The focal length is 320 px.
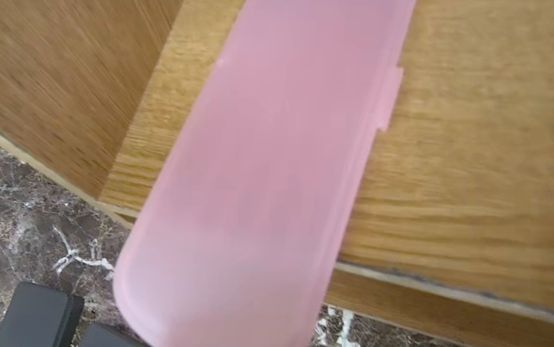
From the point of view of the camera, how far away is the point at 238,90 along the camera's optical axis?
140 mm

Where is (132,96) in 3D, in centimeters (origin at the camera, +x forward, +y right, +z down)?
(16.1, -7.7, -3.8)

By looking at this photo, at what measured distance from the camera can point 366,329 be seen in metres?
0.270

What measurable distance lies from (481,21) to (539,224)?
8.6 centimetres

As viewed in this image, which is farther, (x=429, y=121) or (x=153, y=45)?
(x=153, y=45)

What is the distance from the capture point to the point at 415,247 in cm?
12.4

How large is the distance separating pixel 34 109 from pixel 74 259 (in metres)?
0.273

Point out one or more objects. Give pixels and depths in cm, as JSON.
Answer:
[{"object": "shelf", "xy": [461, 198], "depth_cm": 12.9}]

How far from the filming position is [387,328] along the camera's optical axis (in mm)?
269

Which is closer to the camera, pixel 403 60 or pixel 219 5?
pixel 403 60

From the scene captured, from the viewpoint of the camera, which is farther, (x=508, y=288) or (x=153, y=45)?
(x=153, y=45)

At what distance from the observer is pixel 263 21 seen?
15.6cm

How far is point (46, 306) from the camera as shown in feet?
0.892

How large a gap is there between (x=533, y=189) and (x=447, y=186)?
2.5cm

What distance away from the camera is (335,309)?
0.909 feet

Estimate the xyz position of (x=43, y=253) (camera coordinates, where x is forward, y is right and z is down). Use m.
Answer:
(0.325, -0.267, 0.085)

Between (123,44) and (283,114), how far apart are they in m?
0.087

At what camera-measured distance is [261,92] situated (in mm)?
139
